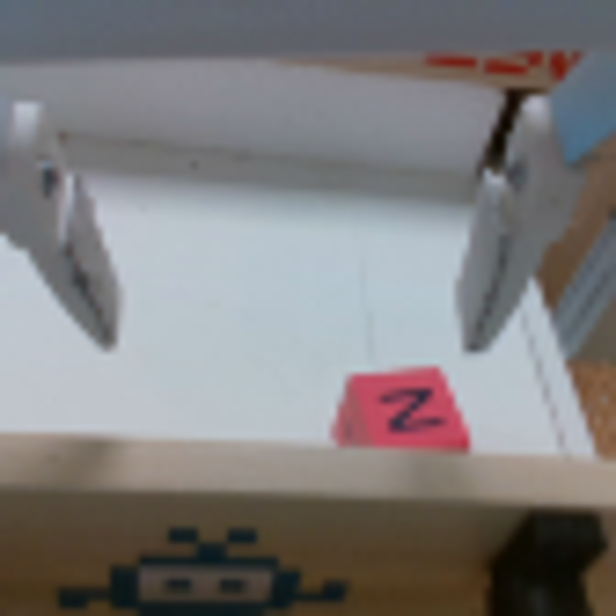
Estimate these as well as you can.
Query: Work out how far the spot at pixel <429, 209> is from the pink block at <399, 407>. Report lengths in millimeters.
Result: That's roughly 156 mm.
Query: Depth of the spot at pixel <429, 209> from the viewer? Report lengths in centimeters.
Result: 39.3 cm.
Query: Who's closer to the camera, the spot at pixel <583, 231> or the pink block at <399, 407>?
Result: The pink block at <399, 407>, I think.
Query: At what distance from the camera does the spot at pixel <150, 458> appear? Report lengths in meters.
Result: Maybe 0.201 m.
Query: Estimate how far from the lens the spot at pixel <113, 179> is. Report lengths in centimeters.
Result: Roughly 37.1 cm from the viewpoint.
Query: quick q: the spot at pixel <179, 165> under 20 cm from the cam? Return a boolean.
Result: false
